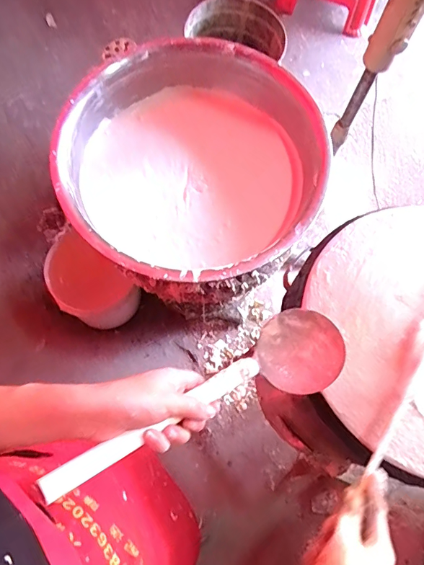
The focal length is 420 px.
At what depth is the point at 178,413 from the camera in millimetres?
368

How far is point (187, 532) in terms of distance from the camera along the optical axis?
2.402 ft

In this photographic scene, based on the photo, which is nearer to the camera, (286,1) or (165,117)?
(165,117)

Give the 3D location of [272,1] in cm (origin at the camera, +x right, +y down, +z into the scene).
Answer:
(28.9, -134.7, 202.6)

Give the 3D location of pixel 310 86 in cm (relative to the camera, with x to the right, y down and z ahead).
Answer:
(43.9, -87.3, 188.3)

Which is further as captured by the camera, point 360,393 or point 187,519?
point 187,519

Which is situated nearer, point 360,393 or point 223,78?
point 360,393

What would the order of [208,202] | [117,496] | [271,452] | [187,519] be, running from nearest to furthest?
[117,496] → [187,519] → [208,202] → [271,452]

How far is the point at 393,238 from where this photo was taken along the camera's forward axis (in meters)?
0.620

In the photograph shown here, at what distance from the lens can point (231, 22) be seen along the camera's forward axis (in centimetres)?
145.0

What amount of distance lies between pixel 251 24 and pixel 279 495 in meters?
1.501

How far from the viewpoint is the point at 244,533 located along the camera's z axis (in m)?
1.268

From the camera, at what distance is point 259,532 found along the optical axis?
1258 millimetres

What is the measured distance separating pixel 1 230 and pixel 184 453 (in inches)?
41.93

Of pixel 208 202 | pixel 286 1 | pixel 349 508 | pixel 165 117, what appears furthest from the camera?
pixel 286 1

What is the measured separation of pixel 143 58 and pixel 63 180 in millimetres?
344

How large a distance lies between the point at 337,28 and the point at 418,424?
2.099 meters

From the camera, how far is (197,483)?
1.323 m

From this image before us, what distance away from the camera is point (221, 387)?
0.429m

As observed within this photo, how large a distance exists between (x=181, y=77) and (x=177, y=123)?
0.098m

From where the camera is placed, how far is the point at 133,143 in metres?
0.951

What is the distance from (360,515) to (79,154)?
78.8cm

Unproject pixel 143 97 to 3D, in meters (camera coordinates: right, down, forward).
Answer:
(-0.155, -0.421, 0.960)
